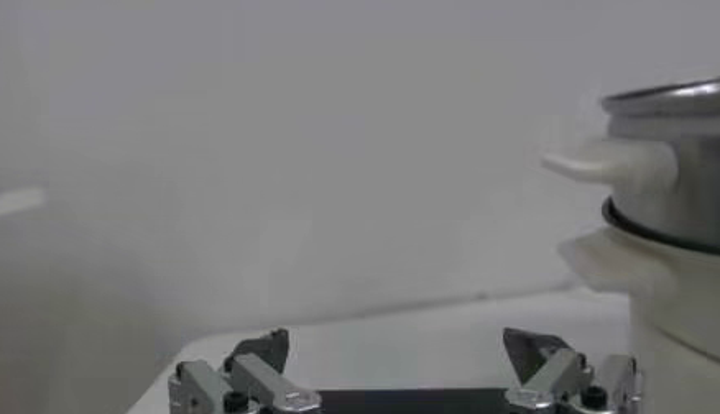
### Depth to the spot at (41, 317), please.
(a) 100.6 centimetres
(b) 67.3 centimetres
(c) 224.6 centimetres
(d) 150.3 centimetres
b

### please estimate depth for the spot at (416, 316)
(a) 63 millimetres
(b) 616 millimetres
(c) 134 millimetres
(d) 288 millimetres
b

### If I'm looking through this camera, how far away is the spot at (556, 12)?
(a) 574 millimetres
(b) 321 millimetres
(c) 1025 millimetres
a

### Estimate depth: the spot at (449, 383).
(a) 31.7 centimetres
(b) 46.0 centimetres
b

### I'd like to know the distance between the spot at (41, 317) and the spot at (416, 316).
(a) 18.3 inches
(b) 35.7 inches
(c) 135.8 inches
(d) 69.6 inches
a

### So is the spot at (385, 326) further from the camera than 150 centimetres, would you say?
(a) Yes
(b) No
b

